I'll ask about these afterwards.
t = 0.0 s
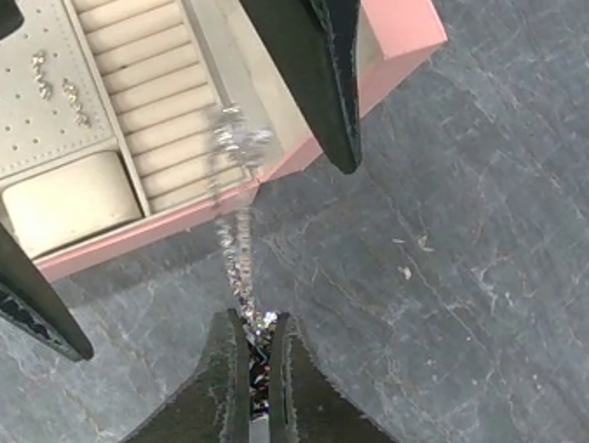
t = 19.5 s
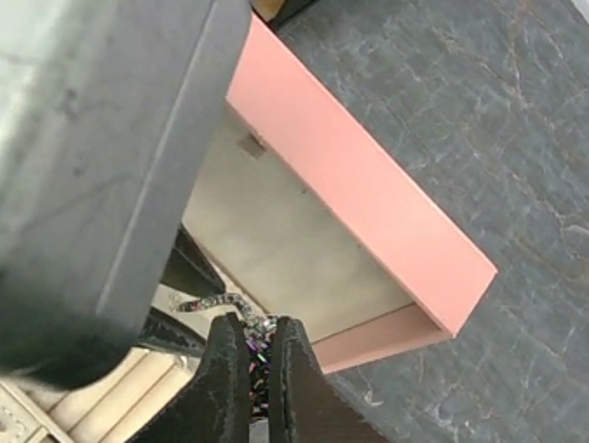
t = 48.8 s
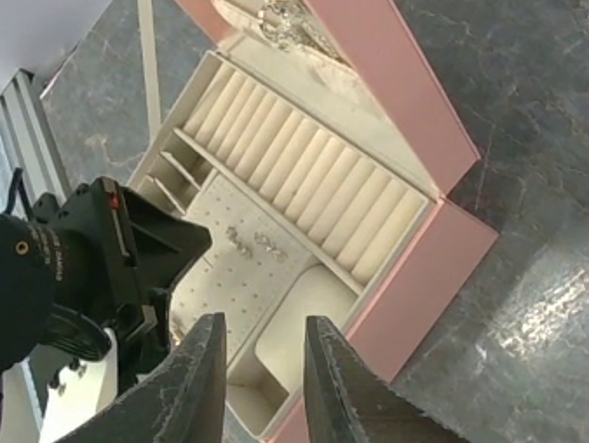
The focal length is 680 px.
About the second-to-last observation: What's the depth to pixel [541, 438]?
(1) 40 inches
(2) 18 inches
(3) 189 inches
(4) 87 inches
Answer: 2
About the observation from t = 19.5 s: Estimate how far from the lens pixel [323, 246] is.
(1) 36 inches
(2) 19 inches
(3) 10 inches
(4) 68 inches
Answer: 3
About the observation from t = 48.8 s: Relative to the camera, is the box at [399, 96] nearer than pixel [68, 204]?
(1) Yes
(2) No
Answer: 1
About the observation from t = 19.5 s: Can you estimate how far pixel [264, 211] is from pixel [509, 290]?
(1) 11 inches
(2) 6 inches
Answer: 1
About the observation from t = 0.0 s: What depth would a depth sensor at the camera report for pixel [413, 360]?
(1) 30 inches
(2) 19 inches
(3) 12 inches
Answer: 2
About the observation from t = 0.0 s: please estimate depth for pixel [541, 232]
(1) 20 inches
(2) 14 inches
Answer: 1
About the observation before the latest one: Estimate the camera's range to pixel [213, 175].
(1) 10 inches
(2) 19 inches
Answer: 1
